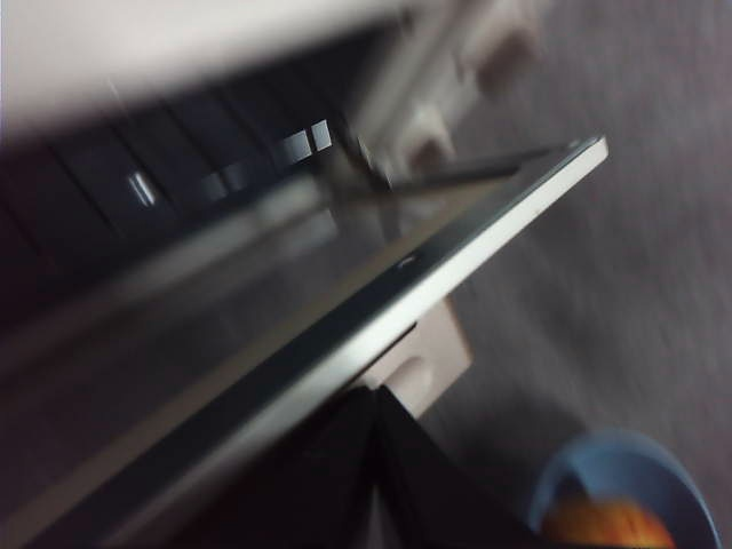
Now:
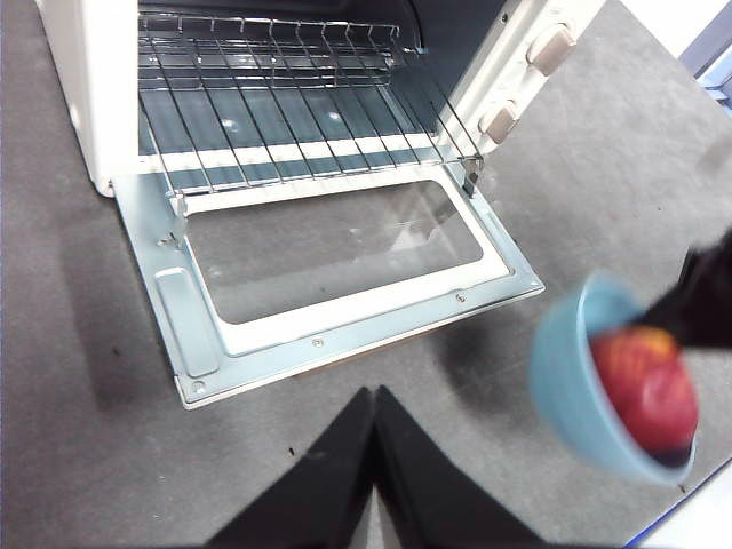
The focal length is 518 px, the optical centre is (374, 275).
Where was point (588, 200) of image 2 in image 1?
hidden
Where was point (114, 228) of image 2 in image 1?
out of view
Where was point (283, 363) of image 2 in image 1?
out of view
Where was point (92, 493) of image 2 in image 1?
out of view
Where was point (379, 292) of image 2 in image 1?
out of view
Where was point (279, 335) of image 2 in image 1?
out of view
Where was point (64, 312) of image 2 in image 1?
out of view
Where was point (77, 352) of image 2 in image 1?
out of view
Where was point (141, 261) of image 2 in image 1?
out of view
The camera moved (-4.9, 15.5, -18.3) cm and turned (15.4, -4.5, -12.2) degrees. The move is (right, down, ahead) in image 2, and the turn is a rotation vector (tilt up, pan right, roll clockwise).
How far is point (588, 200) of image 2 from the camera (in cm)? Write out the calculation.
Same point in image 1: hidden, so can't triangulate
Depth ≈ 59.7 cm
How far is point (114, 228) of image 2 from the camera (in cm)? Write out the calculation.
Same point in image 1: out of view, so can't triangulate
Depth ≈ 36.7 cm
